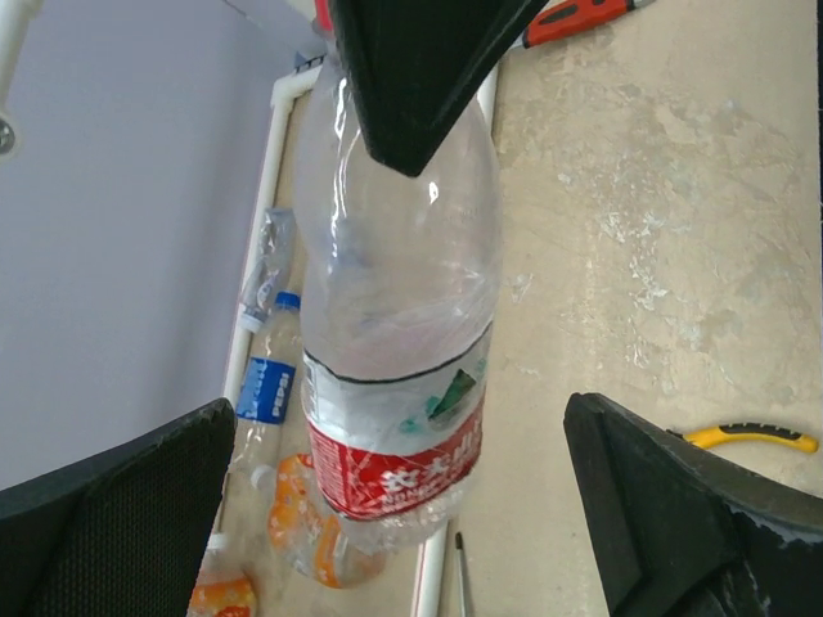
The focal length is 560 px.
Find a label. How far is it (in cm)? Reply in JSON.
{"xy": [269, 375], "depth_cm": 68.7}
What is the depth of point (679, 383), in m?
0.44
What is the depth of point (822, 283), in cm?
39.2
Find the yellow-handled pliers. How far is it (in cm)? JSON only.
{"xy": [746, 431], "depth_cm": 39.0}
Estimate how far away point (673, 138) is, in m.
0.48
